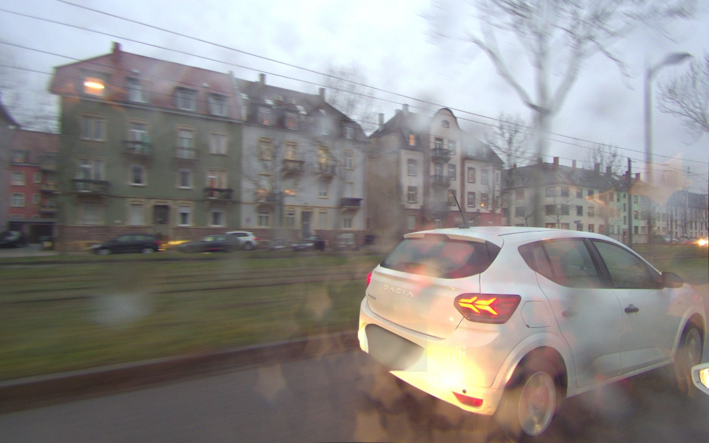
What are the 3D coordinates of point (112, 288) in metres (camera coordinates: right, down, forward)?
(-5.29, 1.32, 7.85)

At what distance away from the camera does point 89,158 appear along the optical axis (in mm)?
30243

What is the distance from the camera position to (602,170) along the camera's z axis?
105 feet

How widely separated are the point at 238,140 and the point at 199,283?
3036 centimetres

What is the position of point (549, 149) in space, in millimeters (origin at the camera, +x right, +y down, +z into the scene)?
(4489, -1682, 8482)

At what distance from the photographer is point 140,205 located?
106 ft

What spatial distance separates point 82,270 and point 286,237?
27415 millimetres

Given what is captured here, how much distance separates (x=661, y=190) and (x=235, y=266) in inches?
1780

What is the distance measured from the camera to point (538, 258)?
9.51 feet

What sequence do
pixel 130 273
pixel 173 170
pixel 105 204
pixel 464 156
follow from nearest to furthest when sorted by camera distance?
pixel 130 273, pixel 105 204, pixel 173 170, pixel 464 156

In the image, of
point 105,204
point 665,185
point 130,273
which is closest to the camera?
point 130,273

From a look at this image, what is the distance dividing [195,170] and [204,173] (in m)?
0.77

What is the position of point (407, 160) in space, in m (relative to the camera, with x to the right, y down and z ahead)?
(6.55, -7.93, 47.31)

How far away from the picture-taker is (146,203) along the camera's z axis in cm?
3226

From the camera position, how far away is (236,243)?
91.7ft

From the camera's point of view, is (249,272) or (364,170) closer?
(249,272)

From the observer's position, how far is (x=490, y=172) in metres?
55.0

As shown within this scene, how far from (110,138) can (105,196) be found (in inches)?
190

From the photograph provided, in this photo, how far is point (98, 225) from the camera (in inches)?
1198

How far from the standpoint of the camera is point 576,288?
114 inches

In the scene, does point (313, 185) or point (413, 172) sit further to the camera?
point (413, 172)

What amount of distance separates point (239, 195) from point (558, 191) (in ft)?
179

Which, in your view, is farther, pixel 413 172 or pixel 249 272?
pixel 413 172
